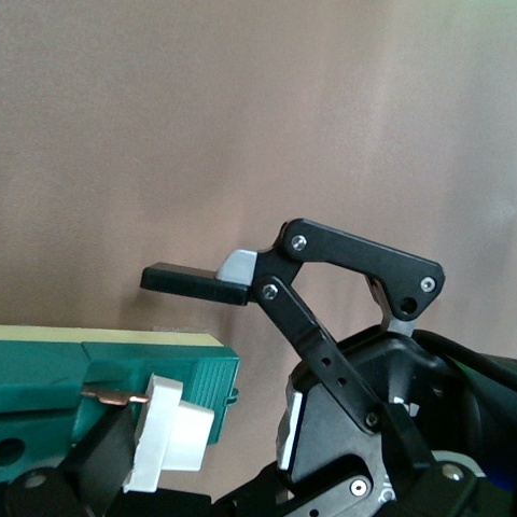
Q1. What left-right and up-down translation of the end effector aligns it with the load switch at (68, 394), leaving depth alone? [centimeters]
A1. Left by 5.1cm / up by 2.7cm.

